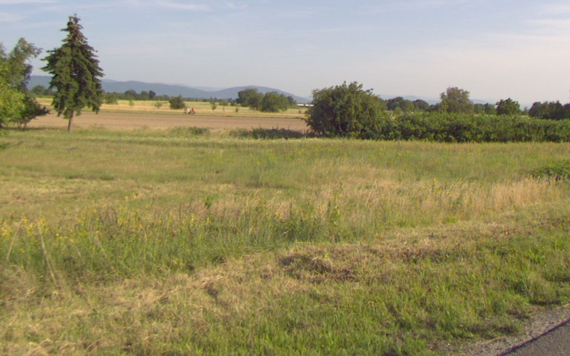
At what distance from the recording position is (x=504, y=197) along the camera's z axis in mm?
12371

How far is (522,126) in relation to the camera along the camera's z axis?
37.1 metres

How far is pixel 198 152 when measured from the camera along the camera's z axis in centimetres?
2596

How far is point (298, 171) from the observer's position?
61.6ft

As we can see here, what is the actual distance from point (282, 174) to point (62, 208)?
7.24 m

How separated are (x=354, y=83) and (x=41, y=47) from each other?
88.8 feet

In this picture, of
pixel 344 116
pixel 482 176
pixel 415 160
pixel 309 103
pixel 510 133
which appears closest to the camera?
pixel 482 176

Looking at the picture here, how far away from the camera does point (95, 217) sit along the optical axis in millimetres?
12111

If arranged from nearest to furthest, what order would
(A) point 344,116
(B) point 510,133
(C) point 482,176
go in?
1. (C) point 482,176
2. (B) point 510,133
3. (A) point 344,116

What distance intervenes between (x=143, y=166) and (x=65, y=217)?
9.13 metres

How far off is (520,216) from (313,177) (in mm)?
8447

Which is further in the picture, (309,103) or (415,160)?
(309,103)

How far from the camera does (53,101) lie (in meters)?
45.7

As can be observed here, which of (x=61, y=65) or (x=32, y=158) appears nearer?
(x=32, y=158)

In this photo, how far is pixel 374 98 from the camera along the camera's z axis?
134 feet

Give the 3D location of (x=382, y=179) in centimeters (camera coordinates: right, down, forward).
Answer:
(306, 3, 1772)

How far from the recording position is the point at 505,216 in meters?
10.1

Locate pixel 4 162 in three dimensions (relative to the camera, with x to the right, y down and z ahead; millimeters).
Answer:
(-10885, -591, 21949)

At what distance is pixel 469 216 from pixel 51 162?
16.2m

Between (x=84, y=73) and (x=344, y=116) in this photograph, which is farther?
(x=84, y=73)

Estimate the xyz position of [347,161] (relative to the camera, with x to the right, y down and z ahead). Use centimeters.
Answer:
(242, -62, 2187)

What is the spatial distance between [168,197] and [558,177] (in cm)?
1080

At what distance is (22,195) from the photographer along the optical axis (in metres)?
14.8
